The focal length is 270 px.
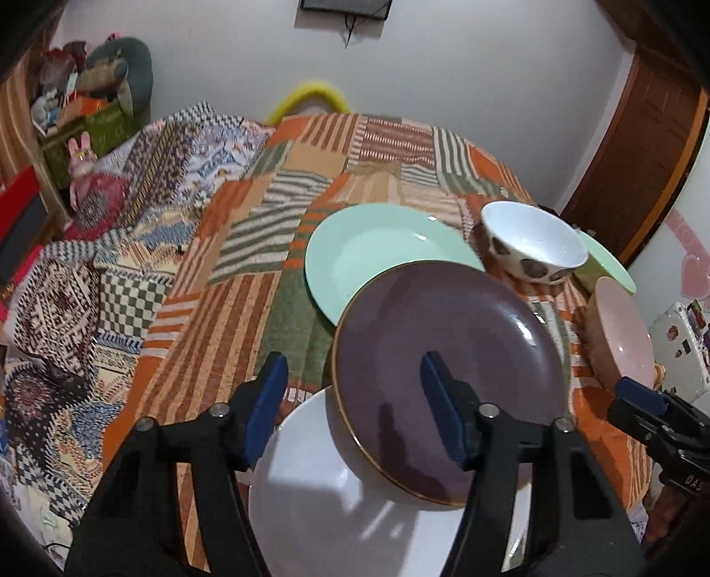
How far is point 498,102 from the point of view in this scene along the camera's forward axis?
1193 millimetres

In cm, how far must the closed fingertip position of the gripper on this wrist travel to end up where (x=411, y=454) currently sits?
6.9

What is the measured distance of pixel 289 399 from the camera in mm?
171

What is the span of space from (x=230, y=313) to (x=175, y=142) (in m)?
0.61

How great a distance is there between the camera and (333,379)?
150 mm

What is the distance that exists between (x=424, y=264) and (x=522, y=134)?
1849 mm

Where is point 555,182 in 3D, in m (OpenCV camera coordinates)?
(1.660, -0.866, 1.695)

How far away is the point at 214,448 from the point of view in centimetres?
5.6

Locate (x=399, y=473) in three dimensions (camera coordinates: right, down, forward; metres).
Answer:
(0.023, 0.101, 0.122)

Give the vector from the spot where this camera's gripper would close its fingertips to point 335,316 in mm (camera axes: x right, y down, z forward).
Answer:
(-16, -12, 77)

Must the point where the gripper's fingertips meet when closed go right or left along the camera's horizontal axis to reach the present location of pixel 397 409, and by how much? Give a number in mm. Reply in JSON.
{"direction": "right", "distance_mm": 25}

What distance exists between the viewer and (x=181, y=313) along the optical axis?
0.917 ft

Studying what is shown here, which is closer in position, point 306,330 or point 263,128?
point 306,330

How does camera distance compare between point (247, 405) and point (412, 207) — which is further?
point (412, 207)

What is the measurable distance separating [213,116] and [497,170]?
812 millimetres

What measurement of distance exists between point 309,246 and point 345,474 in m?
0.19

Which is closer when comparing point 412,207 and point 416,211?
point 416,211

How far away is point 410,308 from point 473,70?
1587 millimetres

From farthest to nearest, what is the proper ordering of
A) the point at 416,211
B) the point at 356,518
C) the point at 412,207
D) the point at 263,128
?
the point at 263,128 → the point at 412,207 → the point at 416,211 → the point at 356,518

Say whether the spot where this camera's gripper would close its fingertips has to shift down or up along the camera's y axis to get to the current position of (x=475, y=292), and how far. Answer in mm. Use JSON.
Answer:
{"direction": "up", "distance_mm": 30}

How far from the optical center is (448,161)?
57.9cm

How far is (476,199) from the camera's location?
1.358ft

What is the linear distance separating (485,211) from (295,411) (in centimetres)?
29.3

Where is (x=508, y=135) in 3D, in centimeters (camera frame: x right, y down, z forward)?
(99.1, -98.7, 137.1)

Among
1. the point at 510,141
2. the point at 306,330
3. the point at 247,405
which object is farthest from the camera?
the point at 510,141

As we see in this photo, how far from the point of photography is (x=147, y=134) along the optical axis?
48.3 cm

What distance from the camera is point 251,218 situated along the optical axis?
0.34 m
